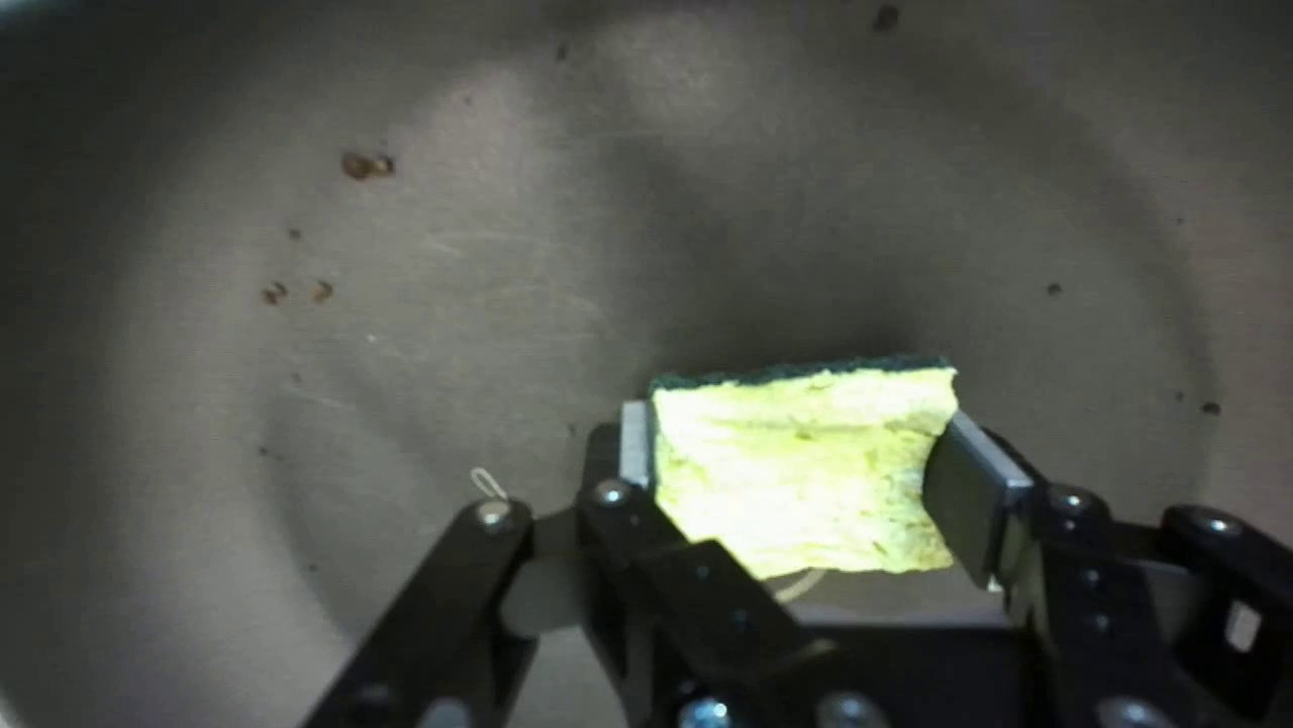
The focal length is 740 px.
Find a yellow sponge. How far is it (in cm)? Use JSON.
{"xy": [808, 466], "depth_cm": 15.6}
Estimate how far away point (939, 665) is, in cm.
9.0
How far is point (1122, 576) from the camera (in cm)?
9.7
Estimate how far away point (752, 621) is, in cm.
8.8
